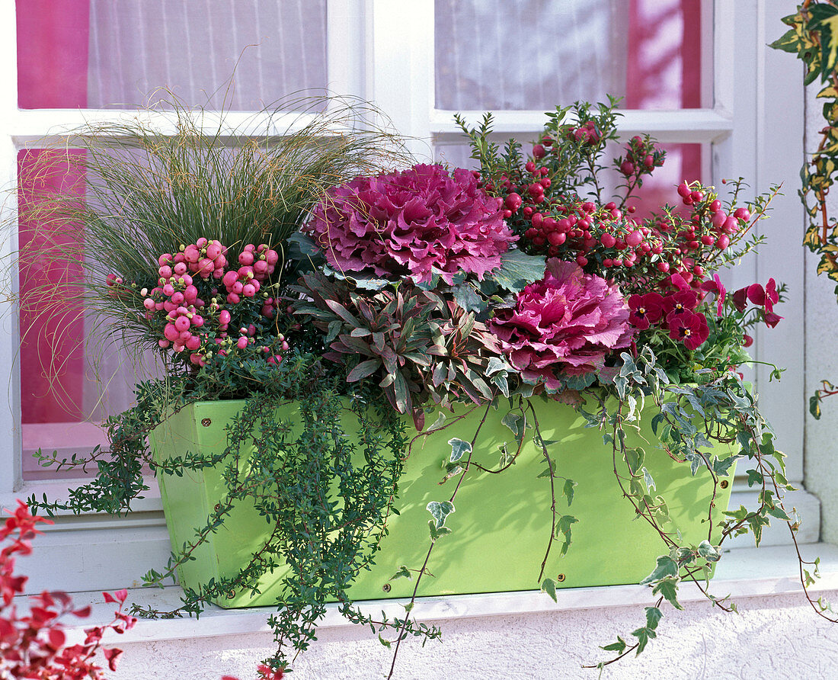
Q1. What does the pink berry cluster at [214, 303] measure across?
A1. 164 mm wide.

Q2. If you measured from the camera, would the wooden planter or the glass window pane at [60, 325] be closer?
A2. Looks like the wooden planter.

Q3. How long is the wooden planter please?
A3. Approximately 558 mm.

